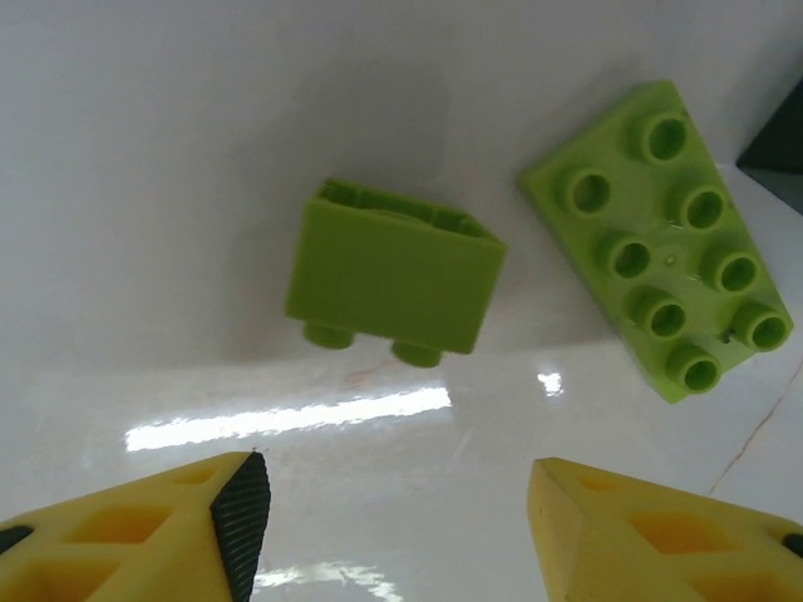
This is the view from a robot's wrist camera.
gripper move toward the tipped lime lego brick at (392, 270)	left by 2 mm; up by 42 mm; forward by 1 mm
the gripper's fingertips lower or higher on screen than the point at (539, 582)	higher
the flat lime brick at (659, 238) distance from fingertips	68 mm
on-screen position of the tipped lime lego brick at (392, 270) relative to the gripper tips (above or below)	above
